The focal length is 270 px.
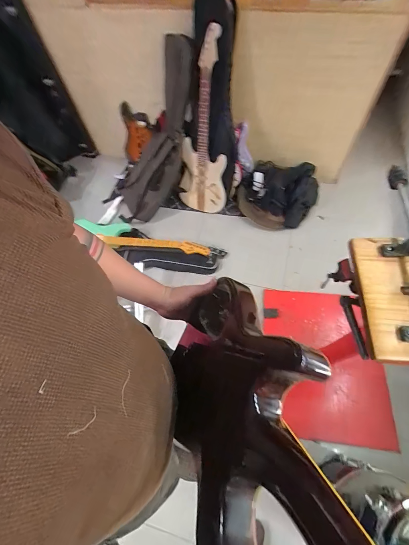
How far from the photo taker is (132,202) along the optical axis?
1888 millimetres

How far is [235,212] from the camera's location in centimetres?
183.6

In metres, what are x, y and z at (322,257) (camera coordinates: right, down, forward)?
(0.722, -0.089, 1.622)

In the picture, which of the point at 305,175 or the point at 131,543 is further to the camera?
the point at 305,175

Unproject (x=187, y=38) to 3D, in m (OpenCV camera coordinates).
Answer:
(-0.080, -1.125, 1.279)

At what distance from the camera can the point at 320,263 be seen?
5.308 ft

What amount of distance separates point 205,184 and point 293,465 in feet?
5.420

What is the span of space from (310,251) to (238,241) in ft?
1.548

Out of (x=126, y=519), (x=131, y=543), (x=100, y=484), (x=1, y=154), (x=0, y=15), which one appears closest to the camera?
(x=1, y=154)

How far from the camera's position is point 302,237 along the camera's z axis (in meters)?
1.704

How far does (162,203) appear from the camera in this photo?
1916mm

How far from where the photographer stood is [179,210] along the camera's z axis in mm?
1917

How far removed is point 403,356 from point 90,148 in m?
2.348

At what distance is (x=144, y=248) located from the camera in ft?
5.446

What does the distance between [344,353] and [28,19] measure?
2.318 meters

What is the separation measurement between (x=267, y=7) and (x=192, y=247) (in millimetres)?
1190

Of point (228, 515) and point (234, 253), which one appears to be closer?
point (228, 515)

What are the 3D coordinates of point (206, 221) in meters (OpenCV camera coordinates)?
(0.016, -0.361, 1.893)

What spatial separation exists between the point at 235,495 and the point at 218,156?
163.6 cm

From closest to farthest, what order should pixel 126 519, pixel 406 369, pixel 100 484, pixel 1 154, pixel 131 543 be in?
pixel 1 154 → pixel 100 484 → pixel 126 519 → pixel 131 543 → pixel 406 369

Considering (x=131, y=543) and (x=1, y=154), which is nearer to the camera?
(x=1, y=154)

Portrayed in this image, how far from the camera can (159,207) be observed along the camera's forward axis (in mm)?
1911

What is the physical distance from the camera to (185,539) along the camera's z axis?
1087 millimetres
